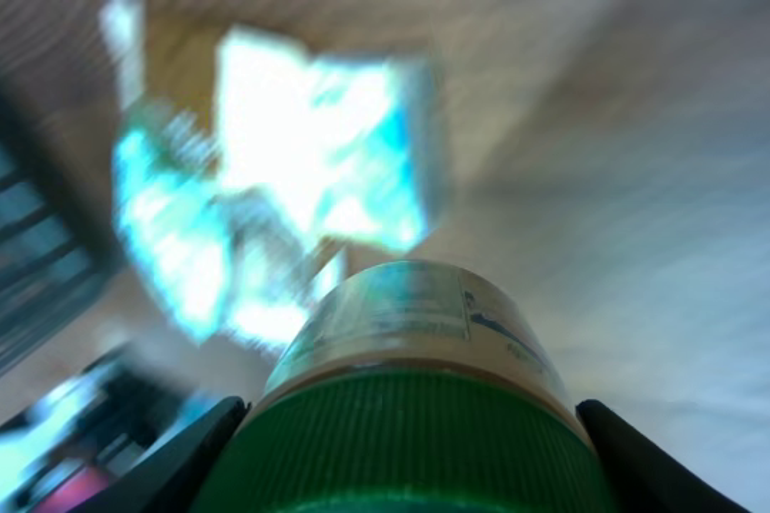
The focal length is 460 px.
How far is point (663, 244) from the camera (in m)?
0.16
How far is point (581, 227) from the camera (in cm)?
17.8
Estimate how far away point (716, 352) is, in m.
0.18
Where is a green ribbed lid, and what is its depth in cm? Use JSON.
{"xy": [391, 439], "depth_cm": 5.9}
